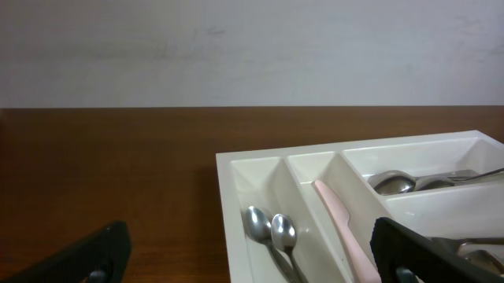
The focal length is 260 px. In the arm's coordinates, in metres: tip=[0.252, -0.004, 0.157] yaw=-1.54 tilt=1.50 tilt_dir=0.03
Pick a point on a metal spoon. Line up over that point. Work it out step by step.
Metal spoon: at (282, 228)
Where the gripper would land: below the image
Error right in the image ≈ 0.035 m
Error up in the image ≈ 0.129 m
Image right, in the arm's axes = (cos(yaw), sin(yaw)) = (cos(-1.54), sin(-1.54)) = (0.031, -1.000)
Image up, in the arm's axes = (-sin(yaw), cos(yaw)) = (1.000, 0.031)
Move = error right · image right + error up · image up = 0.035 · (0.031, -1.000) + 0.129 · (1.000, 0.031) = (0.130, -0.031) m
Target = tip + move = (0.252, -0.004) + (0.130, -0.031) = (0.382, -0.035) m
Length of the move = √(0.130² + (-0.031)²) = 0.134 m
Lined up before the move (within 0.02 m)? 0.134 ≥ 0.02, so no
